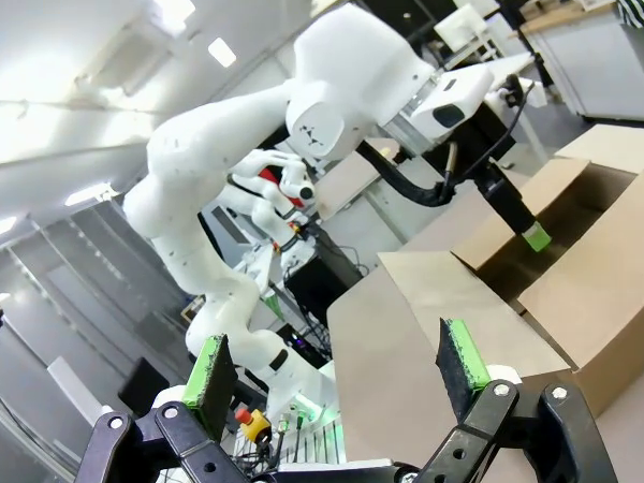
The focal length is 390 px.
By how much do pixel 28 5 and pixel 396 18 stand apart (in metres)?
4.343

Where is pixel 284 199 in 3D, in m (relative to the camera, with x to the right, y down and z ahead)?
(-0.202, -0.231, 2.125)

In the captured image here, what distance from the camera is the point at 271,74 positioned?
446.0 centimetres

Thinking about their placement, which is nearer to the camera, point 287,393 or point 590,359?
point 590,359

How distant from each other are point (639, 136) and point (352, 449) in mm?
655

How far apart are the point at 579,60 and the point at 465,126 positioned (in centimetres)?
234.7

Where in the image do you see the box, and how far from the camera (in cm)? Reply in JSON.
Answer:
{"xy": [609, 291], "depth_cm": 30.8}

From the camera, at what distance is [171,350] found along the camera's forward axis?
3.839 m

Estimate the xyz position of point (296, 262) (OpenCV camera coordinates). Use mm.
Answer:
(-126, 105, 1960)

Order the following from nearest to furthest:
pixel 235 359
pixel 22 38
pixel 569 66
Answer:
1. pixel 235 359
2. pixel 22 38
3. pixel 569 66

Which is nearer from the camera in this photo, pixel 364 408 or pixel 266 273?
pixel 364 408

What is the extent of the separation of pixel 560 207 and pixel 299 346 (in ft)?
6.086

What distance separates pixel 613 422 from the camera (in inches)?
11.61

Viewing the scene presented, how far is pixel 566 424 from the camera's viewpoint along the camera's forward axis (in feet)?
0.243

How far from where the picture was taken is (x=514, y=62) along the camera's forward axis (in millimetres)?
1738

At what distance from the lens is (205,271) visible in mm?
783

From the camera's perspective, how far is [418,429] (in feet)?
1.644

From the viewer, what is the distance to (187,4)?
91.91 inches
